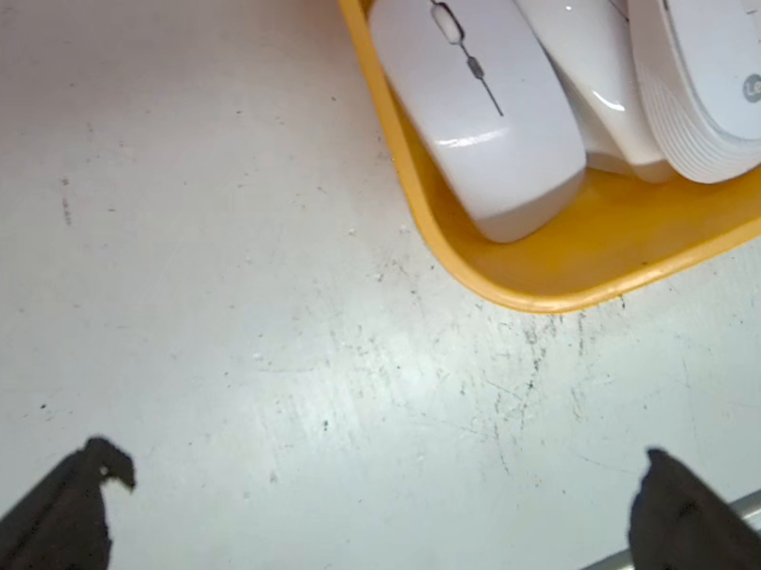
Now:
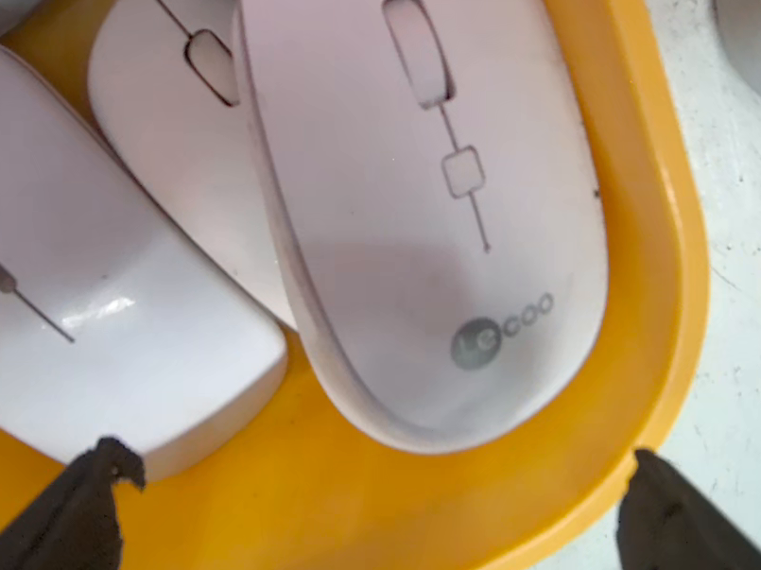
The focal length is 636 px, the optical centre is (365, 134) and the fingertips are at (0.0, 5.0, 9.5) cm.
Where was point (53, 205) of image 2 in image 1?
[503, 36]
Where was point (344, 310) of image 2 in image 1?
[694, 60]
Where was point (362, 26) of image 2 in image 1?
out of view
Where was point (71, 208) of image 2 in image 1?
[511, 40]
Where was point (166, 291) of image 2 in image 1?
[546, 98]
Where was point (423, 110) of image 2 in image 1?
out of view
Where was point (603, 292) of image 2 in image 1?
out of view
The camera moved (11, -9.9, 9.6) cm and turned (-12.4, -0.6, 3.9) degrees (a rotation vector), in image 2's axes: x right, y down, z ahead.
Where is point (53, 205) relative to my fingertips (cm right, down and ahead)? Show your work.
Same point in image 1: (503, 36)
Lens distortion: small
Without the rotation = (503, 36) rotated by (12.4, 0.6, -3.9) degrees = (506, -123)
Shift in x = 506 - 53 = 453 px
Pixels from centre = 506 - 365 = 141 px
Depth = (focal length × move right - pixels from centre × move ahead) / shift = (636 × 11 - 141 × 9.6) / 453 = (6996 - 1353.6) / 453 = 5642.4 / 453 = 12.5 cm
Right of the camera = (x - centre x) × depth / focal length = (53 - 365) × 12.5 / 636 = -6.1 cm
Down from the camera = (y - centre y) × depth / focal length = (205 - 134) × 12.5 / 636 = 1.4 cm
Offset = (right, down, depth) - fingertips = (-6.1, 1.4, 12.5) - (0.0, 5.0, 9.5) = (-6.1, -3.6, 3.0) cm
Would closing now pinch that exact spot? no
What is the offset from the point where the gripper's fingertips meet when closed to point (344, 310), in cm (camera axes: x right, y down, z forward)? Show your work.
Same point in image 1: (694, 60)
Lens distortion: small
Without the rotation = (694, 60) rotated by (12.4, 0.6, -3.9) degrees = (710, -111)
Shift in y = -111 - 310 = -421 px
Pixels from centre = -111 - 134 = -245 px
Depth = (focal length × move down - pixels from centre × move ahead) / shift = (636 × (-9.9) - (-245) × 9.6) / (-421) = (-6296.4 - (-2352)) / (-421) = -3944.4 / (-421) = 9.4 cm
Right of the camera ≈ -0.3 cm
Down from the camera ≈ 2.4 cm
Offset = (right, down, depth) - fingertips = (-0.3, 2.4, 9.4) - (0.0, 5.0, 9.5) = (-0.3, -2.6, -0.1) cm
Would closing now pinch that exact spot? no
